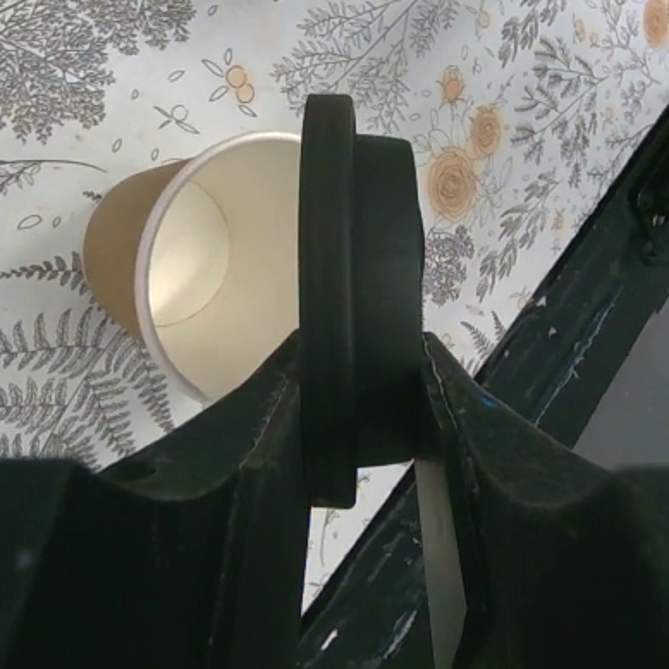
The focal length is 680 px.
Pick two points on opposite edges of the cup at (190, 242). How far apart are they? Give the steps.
Real span ≈ 6.8 cm
Edge pixels: (190, 160), (190, 394)
Span in the image = 394 − 160 = 234 px
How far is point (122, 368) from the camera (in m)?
0.272
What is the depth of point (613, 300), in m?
0.520
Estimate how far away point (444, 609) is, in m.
0.086
